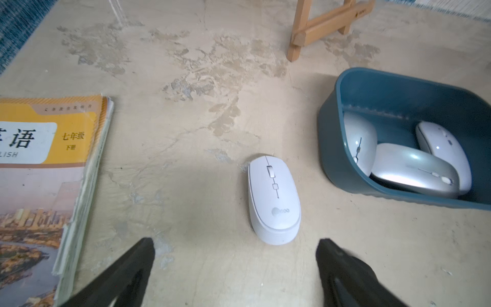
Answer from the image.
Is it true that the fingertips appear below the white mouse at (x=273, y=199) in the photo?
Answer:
Yes
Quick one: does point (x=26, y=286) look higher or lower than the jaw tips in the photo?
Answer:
Lower
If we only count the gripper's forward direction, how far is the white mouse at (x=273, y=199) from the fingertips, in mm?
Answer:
83 mm
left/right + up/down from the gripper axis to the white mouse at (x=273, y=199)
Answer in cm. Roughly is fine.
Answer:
Right 4 cm, then down 4 cm
